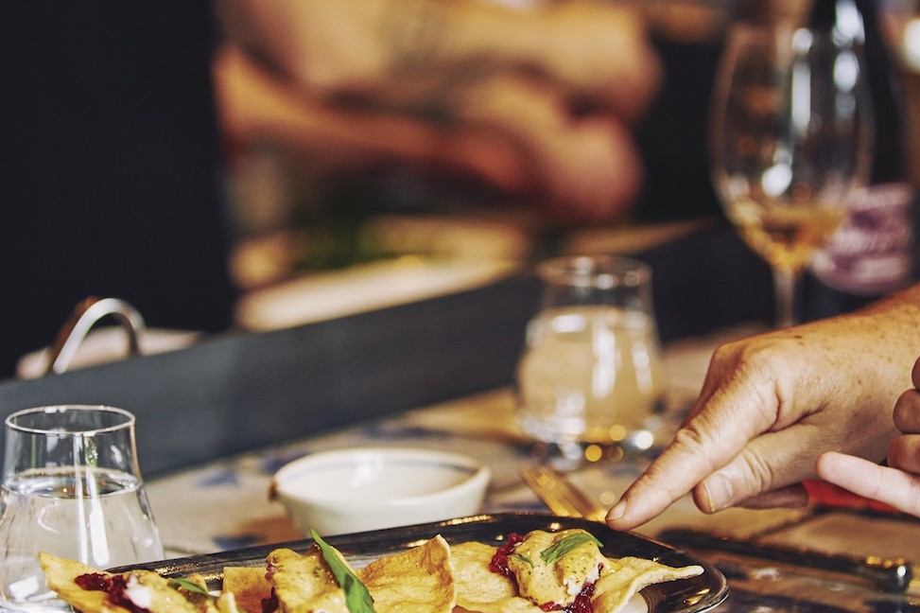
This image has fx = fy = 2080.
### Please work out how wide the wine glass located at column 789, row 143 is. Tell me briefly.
Best guess: 9.7 cm.

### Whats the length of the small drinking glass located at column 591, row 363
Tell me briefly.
About 11.7 cm.

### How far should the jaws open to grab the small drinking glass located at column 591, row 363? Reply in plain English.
The small drinking glass located at column 591, row 363: about 7.8 cm.

